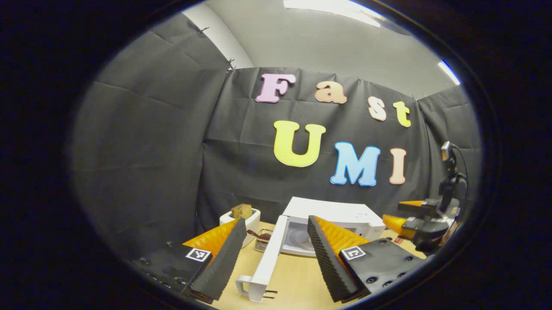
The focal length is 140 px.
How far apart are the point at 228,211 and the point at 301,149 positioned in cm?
70.7

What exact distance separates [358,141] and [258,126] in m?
0.720

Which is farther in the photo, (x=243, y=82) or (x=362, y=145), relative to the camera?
(x=243, y=82)

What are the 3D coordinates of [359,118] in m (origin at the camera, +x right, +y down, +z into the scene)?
(0.628, -0.329, 0.865)

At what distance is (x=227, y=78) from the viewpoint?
40.35 inches

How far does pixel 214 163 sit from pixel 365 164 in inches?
41.86

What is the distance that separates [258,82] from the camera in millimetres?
1004

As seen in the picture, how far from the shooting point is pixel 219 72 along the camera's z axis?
3.002 feet

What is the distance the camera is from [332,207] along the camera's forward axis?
572 millimetres

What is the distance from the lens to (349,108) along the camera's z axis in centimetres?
88.4

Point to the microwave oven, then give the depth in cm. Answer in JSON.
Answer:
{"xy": [332, 210], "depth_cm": 53.4}

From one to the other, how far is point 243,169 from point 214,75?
2.973 feet

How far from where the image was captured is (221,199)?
875mm

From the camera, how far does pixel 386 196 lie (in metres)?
0.764

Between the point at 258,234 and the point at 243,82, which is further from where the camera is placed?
the point at 243,82

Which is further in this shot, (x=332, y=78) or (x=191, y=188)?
(x=332, y=78)

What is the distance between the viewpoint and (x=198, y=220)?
87.9 centimetres

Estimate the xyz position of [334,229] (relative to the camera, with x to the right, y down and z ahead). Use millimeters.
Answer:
(56, 81, 109)
